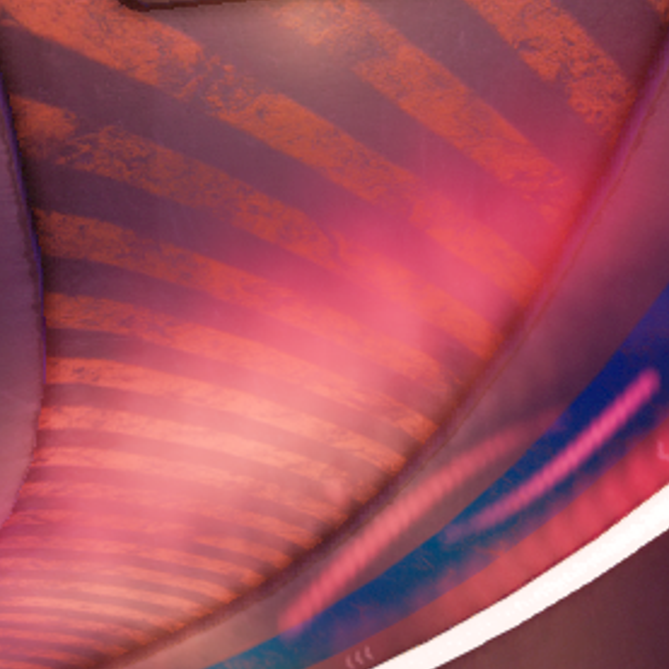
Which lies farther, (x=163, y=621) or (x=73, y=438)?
(x=163, y=621)

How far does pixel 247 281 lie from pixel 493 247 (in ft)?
14.1

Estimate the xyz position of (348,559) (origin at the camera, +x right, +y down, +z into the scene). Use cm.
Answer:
(43, 650, 2181)

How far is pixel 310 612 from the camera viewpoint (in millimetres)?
24256

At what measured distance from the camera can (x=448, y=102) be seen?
1160cm

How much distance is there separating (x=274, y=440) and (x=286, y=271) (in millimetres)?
5717

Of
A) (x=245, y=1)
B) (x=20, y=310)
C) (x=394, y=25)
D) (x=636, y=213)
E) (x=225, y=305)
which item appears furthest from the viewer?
(x=225, y=305)

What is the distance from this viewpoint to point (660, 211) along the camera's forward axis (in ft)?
37.7

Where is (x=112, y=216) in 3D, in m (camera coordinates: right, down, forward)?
(-3.10, -1.57, 12.91)

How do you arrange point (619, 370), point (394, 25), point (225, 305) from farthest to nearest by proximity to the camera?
point (225, 305) > point (619, 370) > point (394, 25)

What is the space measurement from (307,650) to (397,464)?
9921 mm

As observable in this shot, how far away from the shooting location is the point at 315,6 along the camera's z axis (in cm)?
1065

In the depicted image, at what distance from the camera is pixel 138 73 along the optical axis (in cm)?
1120

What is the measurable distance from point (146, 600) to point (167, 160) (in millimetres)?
18265

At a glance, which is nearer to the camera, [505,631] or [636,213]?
[636,213]

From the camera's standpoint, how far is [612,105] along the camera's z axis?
11170 millimetres

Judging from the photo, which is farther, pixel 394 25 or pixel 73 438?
pixel 73 438

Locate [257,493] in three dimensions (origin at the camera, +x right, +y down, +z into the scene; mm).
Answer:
(-1933, 4301, 20741)

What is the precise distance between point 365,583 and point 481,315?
10938 millimetres

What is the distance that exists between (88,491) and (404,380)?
8.46 meters

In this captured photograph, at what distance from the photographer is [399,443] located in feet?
60.6

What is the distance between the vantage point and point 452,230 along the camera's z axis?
13447mm

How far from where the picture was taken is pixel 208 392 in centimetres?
1699
